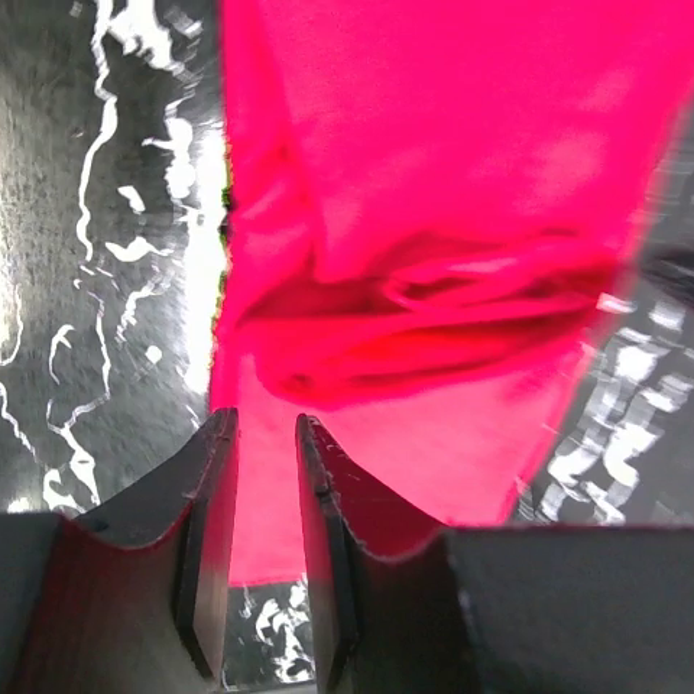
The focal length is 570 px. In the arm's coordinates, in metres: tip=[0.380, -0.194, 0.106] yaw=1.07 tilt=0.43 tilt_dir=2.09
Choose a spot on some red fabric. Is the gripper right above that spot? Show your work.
Red fabric: at (444, 159)
Going straight down, the gripper lands at: (212, 281)
Gap right in the picture ≈ 0.091 m
Gap up in the picture ≈ 0.050 m
Picture right, in the arm's axes = (cos(yaw), sin(yaw)) = (cos(1.07), sin(1.07)) = (0.480, 0.877)
Picture up, in the arm's axes = (-sin(yaw), cos(yaw)) = (-0.877, 0.480)
Move = gap right * picture right + gap up * picture up = 0.091 * (0.480, 0.877) + 0.050 * (-0.877, 0.480) = (0.000, 0.104) m
Target = tip + move = (0.380, -0.194) + (0.000, 0.104) = (0.380, -0.090) m
Distance to move = sqrt(0.000^2 + 0.104^2) = 0.104 m
Lined up (within 0.02 m)? 0.104 >= 0.02, so no
